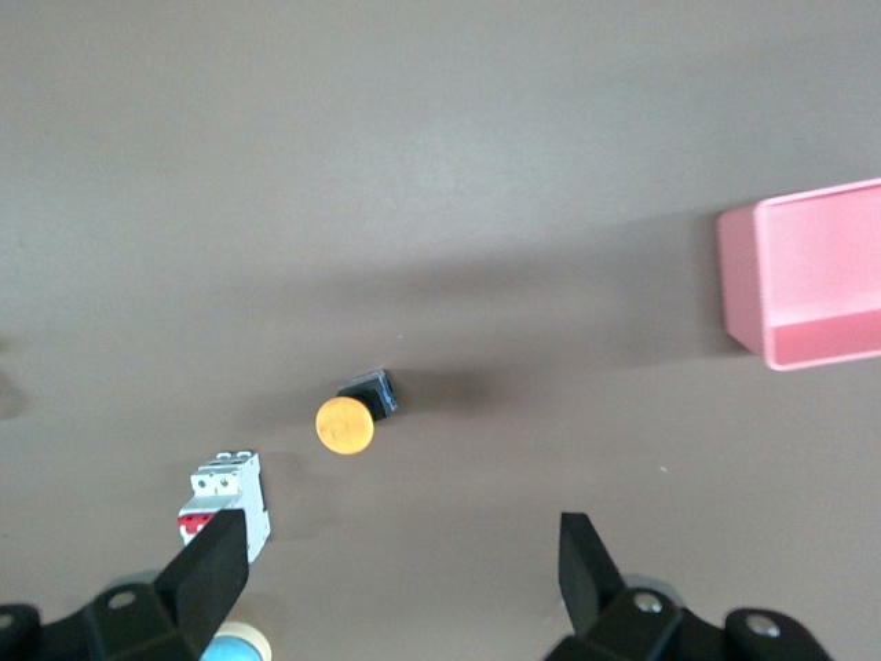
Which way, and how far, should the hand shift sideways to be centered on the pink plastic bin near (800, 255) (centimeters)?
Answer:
right 27.9 cm
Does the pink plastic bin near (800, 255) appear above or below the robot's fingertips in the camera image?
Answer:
above
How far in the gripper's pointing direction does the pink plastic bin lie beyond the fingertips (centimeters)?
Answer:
23.9 cm
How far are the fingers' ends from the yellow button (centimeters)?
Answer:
19.5 cm
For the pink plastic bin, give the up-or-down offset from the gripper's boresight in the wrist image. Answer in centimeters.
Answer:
up 9.0 cm
